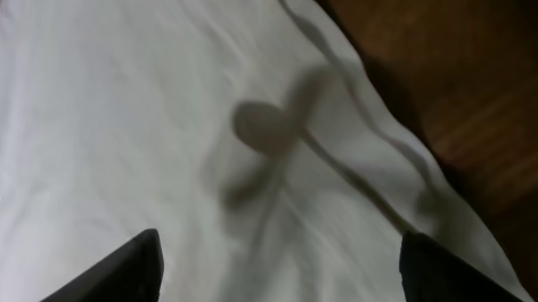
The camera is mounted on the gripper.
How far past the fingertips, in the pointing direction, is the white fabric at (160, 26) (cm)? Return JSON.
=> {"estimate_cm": 8.3}
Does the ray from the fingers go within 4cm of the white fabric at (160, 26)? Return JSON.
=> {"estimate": false}
